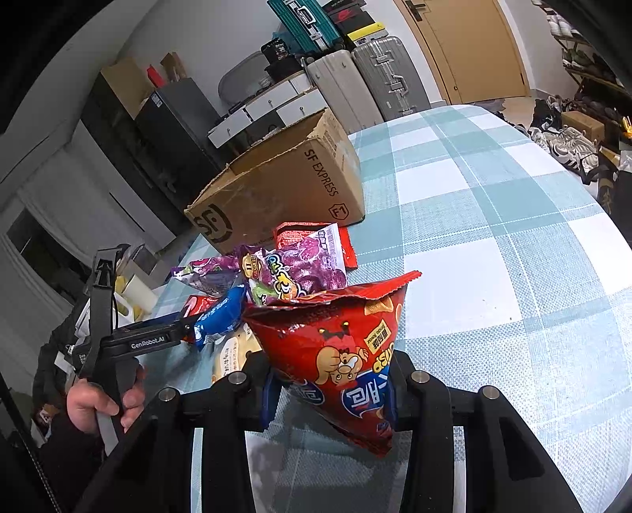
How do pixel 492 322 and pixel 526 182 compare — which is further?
pixel 526 182

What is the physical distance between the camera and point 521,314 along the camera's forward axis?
12.3 centimetres

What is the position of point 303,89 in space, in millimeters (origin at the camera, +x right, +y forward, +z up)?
(-190, 1506, 1455)

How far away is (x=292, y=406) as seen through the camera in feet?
0.534

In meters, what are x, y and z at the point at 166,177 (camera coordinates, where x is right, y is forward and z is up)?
(-1.971, 2.315, 1.171)

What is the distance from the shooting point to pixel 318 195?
24.8cm

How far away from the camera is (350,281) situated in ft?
0.723

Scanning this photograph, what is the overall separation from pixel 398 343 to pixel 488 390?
0.310 feet

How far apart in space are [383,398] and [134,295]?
91.7 cm

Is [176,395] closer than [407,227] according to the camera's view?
Yes

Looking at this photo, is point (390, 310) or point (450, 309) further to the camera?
point (450, 309)

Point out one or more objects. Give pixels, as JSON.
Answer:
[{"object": "floor", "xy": [519, 110]}, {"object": "wooden door", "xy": [474, 47]}]

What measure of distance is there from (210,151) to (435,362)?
2.531 metres

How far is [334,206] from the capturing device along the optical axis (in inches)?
10.11

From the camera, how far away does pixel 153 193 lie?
251.5cm

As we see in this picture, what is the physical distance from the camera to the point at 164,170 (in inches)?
86.22

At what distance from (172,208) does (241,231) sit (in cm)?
323.2

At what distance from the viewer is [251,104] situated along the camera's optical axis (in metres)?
1.575
